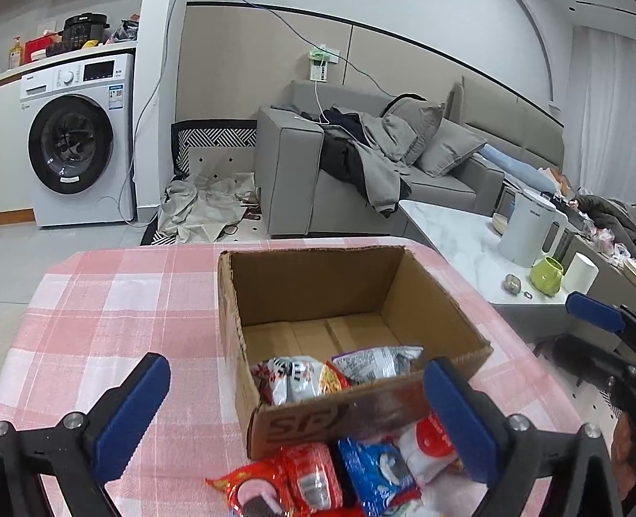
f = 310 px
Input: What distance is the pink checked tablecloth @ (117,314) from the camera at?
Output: 32.2 centimetres
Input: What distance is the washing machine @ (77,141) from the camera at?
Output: 120.1 centimetres
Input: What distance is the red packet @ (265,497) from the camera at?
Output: 17.1 centimetres
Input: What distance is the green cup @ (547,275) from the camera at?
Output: 78.4 centimetres
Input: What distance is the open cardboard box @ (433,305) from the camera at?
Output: 30.3 centimetres
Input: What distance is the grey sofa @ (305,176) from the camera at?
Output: 137.5 centimetres
